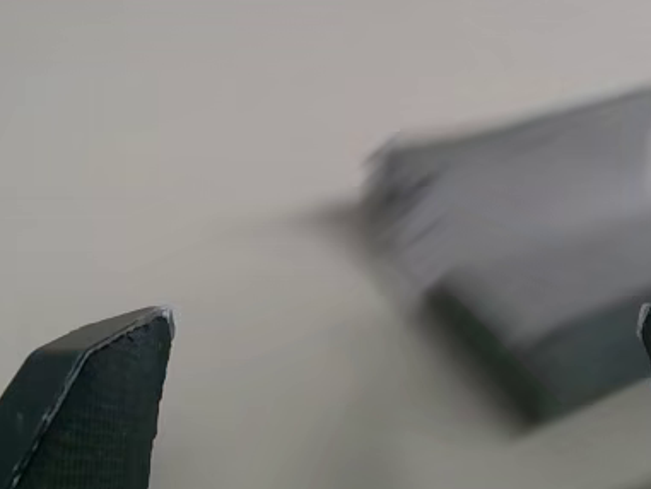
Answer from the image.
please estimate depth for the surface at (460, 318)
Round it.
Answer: The image puts the surface at (460, 318) at a depth of 8 in.
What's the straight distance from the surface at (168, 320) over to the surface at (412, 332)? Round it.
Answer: The direct distance between the surface at (168, 320) and the surface at (412, 332) works out to 5 in.
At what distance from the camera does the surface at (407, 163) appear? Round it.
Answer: Along the camera's viewing axis, the surface at (407, 163) is 9 in out.
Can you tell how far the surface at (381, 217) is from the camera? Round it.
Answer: In this image, the depth of the surface at (381, 217) is roughly 9 in.
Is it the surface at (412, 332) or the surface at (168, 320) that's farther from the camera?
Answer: Of the surface at (412, 332) and the surface at (168, 320), the more remote from the camera is the surface at (412, 332).
